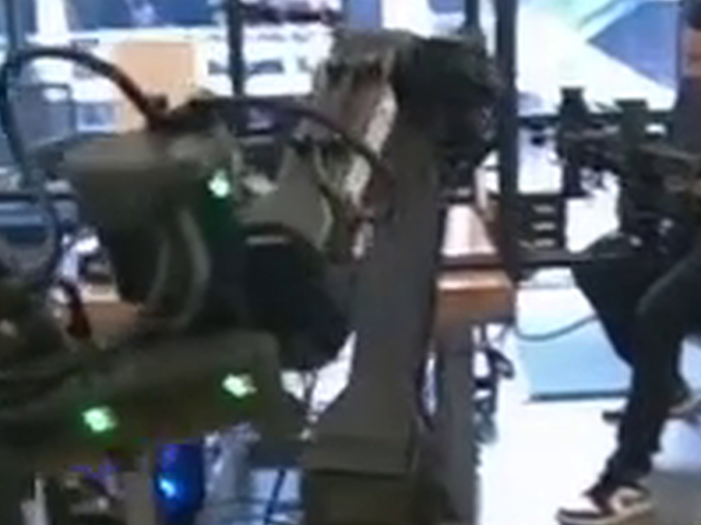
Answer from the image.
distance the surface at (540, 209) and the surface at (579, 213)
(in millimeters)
About 119 millimeters, straight-line.
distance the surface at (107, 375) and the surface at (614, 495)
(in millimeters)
About 2519 millimeters, straight-line.
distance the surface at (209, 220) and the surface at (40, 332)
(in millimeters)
About 79 millimeters, straight-line.
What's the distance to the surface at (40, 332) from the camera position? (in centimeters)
I'd estimate 45.8 centimeters.
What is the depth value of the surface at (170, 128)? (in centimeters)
48.7 centimeters, roughly.
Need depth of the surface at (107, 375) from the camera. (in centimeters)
It's 46.8 centimeters away.
